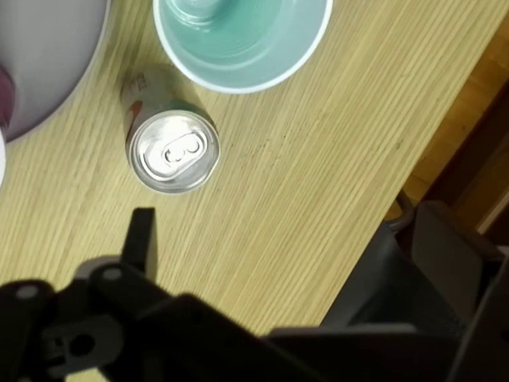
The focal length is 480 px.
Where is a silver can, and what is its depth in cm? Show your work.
Pixel: (172, 144)
Endpoints: (126, 150), (205, 111)
Apparent span = sqrt((205 - 126)**2 + (150 - 111)**2) = 88 px
Real span ~ 5.1 cm
Distance = focal length * real span / apparent span = 480 * 5.1 / 88 = 27.8 cm
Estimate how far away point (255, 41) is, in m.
0.297
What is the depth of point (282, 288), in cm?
48.0
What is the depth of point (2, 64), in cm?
34.2
